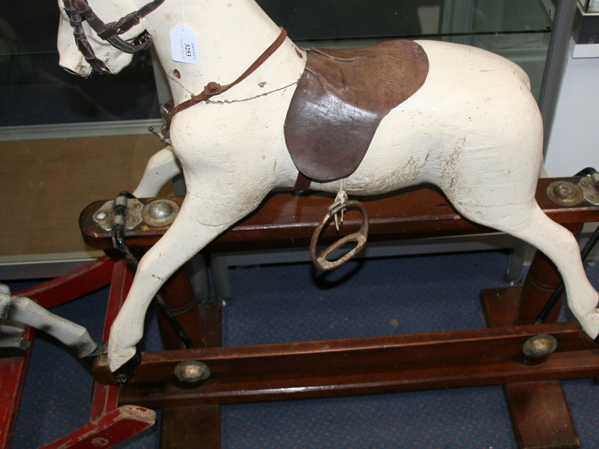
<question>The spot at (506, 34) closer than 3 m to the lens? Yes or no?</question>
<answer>yes</answer>
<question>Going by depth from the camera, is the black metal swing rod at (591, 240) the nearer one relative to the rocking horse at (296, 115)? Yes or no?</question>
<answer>no</answer>
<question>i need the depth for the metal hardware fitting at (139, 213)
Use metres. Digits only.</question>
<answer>1.60</answer>
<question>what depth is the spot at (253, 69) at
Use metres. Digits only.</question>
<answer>1.37</answer>
